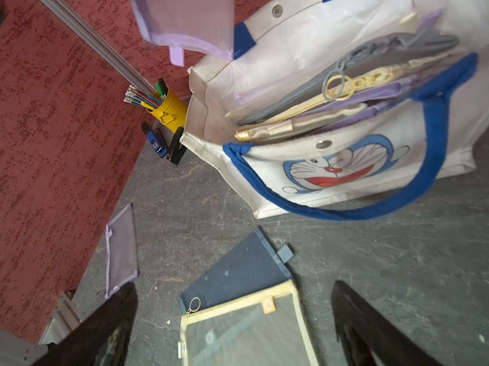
Operator: If the blue handle switched sides relative to the gripper, would it end up on the camera's left?
Robot: yes
Operator: Scanning this image left to right, as in English, would you reach the bag near (x=406, y=148) before or after the centre?
Robot: after
Operator: Should the camera swing right or left to carry the blue handle away from the centre of the view?
Robot: left
